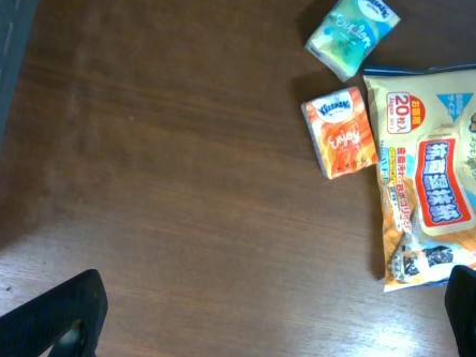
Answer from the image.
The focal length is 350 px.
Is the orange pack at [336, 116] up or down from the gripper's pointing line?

down

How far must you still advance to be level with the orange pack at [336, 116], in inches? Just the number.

9.0

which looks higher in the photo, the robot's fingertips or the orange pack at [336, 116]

the orange pack at [336, 116]

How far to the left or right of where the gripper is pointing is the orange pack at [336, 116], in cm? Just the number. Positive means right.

+5.1

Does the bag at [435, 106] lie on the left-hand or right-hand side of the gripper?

right

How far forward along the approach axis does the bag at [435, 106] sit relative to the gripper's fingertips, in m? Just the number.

0.240

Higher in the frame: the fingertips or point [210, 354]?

the fingertips

